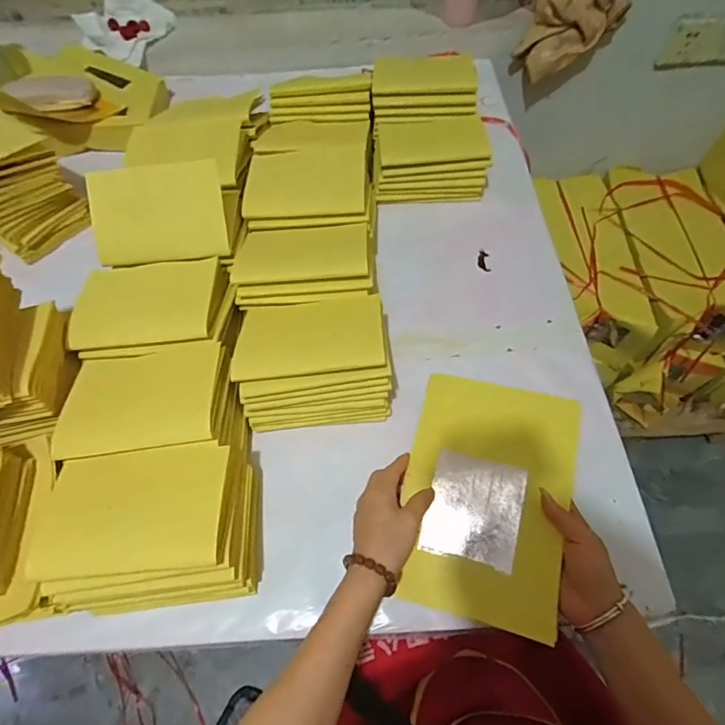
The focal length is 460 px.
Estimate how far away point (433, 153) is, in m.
0.682
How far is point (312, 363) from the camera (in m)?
0.477
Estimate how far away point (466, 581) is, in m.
0.451
